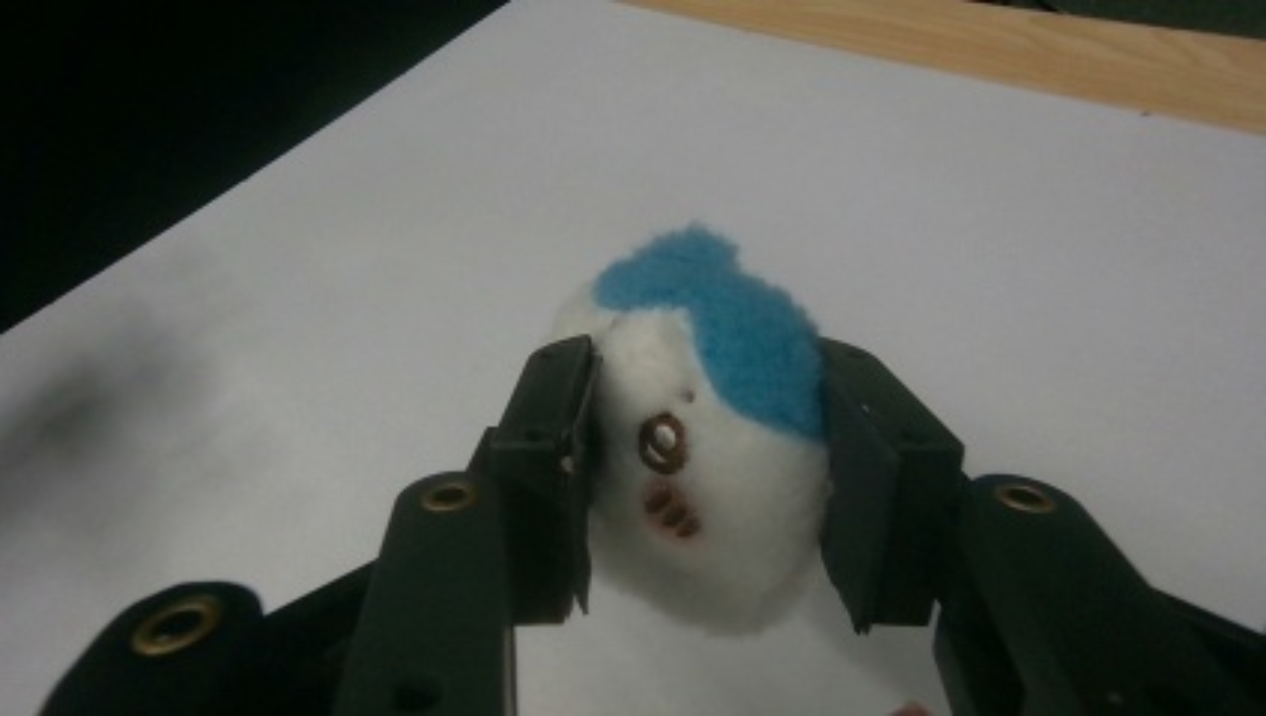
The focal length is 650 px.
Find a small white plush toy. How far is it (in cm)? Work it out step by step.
Pixel: (709, 475)
Edges: (601, 449), (819, 411)
Span in pixels = sqrt((819 - 601)^2 + (449 - 411)^2) = 221 px
Real span ≈ 3.2 cm
Depth = focal length * real span / span in pixels = 650 * 3.2 / 221 = 9.4 cm
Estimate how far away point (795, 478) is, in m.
0.090
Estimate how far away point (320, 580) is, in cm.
21.8
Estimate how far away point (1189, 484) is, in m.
0.171
